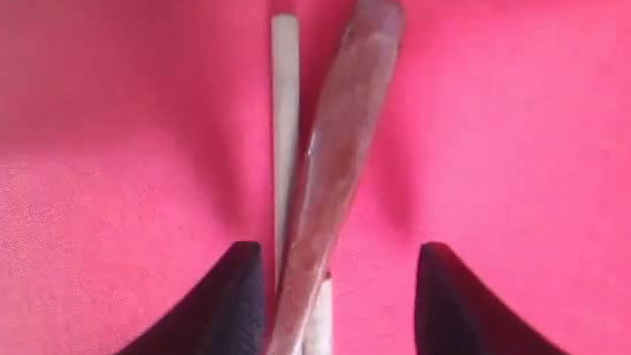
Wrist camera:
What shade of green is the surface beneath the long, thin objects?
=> The surface is not green; it is bright pink.
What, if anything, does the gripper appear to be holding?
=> Nothing appears to be gripped.
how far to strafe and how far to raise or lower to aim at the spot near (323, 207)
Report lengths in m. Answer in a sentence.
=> The offset is 0.003 m to the left and 0.011 m up.
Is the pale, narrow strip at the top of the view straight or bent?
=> The pale strip is straight.
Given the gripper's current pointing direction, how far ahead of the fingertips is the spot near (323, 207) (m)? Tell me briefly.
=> About 0.010 m along the axis.
